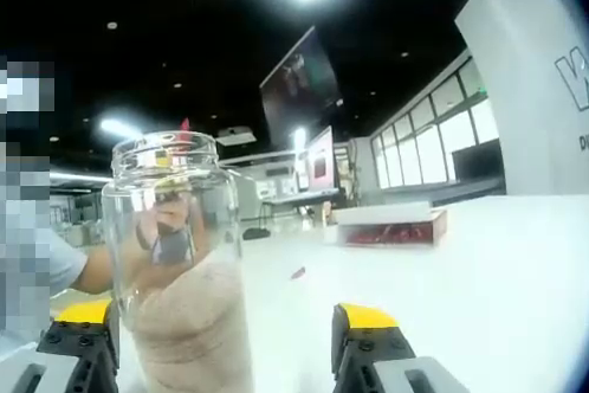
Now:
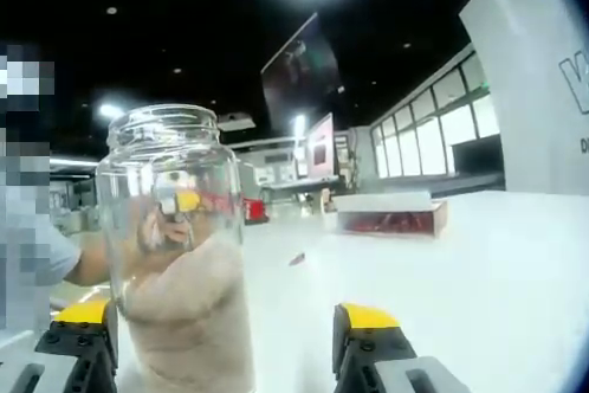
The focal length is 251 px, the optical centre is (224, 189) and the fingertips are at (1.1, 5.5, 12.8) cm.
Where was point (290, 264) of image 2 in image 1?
[290, 278]
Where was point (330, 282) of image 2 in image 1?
[330, 294]
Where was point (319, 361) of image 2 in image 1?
[319, 374]
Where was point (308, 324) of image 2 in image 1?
[308, 337]
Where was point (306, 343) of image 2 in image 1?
[306, 356]
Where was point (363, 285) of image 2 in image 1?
[363, 295]
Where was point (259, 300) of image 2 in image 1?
[259, 313]
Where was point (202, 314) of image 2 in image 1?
[204, 327]
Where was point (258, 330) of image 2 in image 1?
[260, 344]
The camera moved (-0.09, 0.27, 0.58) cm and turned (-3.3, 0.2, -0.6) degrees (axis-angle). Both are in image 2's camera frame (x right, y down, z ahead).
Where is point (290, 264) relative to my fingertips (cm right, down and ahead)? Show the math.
Match in image 1: (290, 278)
Lens distortion: small
With the camera's turn undone = (290, 278) rotated by (3.3, -0.2, 0.6) degrees = (287, 263)
Disparity in x = 287 − 290 = -3 px, too small to triangulate
Depth by eye ≈ 36.7 cm
Right of the camera ≈ 10.2 cm
Down from the camera ≈ 11.6 cm
Offset = (right, down, depth) − fingertips = (10.2, 11.6, 36.7) − (1.1, 5.5, 12.8) = (9.1, 6.1, 23.9) cm
Between the fingers? no
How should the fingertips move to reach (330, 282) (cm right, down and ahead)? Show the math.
Match in image 1: (330, 294)
Lens distortion: too large to triangulate
Depth by eye ≈ 27.6 cm
Right of the camera ≈ 13.1 cm
Down from the camera ≈ 11.5 cm
Offset = (right, down, depth) − fingertips = (13.1, 11.5, 27.6) − (1.1, 5.5, 12.8) = (12.0, 6.0, 14.8) cm
Between the fingers? no
